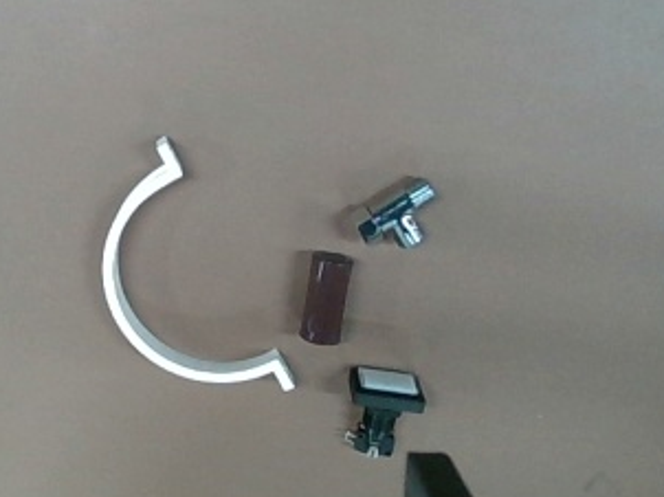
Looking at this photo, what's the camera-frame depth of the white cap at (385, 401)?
roughly 61.9 centimetres
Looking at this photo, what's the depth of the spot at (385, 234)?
roughly 62.0 centimetres
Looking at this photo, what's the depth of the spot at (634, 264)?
roughly 65.1 centimetres
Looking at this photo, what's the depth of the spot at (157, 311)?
roughly 61.6 centimetres
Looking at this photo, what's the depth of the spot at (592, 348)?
roughly 66.4 centimetres
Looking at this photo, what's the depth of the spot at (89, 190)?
roughly 58.8 centimetres
